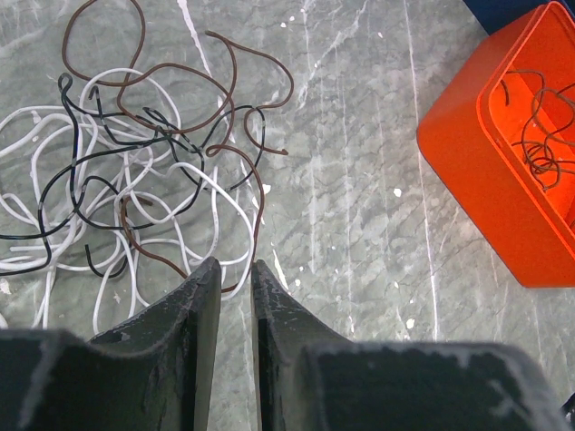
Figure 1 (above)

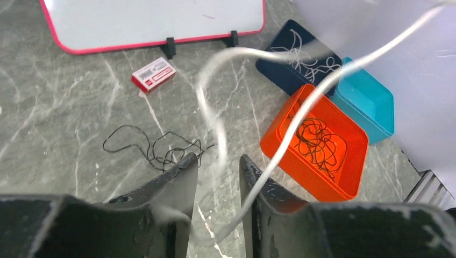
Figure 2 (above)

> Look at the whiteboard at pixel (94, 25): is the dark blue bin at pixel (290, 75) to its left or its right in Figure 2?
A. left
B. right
B
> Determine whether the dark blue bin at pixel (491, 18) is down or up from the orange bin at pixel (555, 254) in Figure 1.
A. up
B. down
A
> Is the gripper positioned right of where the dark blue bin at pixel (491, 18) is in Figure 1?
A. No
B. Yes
A
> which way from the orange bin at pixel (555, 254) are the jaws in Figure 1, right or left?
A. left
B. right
A
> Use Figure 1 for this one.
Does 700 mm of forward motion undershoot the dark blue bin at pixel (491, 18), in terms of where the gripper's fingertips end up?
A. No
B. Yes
A
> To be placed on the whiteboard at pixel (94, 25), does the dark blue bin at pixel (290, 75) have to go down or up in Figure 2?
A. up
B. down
A
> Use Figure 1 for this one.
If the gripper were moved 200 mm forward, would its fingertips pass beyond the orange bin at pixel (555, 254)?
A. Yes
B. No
A
